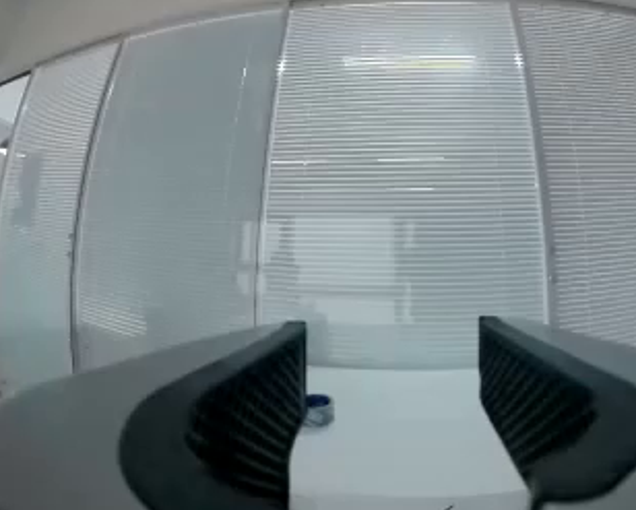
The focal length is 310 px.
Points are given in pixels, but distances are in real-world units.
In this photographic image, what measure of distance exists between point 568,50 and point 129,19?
2266 mm

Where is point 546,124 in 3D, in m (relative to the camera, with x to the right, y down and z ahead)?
(0.822, -0.446, 0.860)

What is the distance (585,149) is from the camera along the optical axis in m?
0.820

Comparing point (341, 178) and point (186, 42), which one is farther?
point (186, 42)

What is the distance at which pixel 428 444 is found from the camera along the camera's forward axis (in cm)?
58.7

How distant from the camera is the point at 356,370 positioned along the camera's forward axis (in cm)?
105.0

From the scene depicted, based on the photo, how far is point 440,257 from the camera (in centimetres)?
98.8

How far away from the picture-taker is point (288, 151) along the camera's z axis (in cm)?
113.9

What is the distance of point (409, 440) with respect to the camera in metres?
0.611

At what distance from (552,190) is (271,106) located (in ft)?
3.678

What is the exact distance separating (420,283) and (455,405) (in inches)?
15.78

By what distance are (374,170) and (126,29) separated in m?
1.602

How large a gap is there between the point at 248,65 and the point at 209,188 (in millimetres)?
558

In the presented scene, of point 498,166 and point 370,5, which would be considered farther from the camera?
point 370,5

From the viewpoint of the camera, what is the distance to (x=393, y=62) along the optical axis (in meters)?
1.028

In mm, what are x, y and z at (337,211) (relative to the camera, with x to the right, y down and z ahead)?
(66, -149, 1086)

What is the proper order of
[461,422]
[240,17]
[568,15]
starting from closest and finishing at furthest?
[461,422], [568,15], [240,17]

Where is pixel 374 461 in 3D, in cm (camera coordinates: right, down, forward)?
(8.6, 38.9, 55.4)

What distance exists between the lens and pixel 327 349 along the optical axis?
1090mm

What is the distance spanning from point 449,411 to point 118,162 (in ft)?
5.179

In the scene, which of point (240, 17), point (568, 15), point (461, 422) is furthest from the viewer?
point (240, 17)

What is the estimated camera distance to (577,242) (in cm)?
84.2

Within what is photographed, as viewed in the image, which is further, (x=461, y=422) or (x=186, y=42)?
(x=186, y=42)
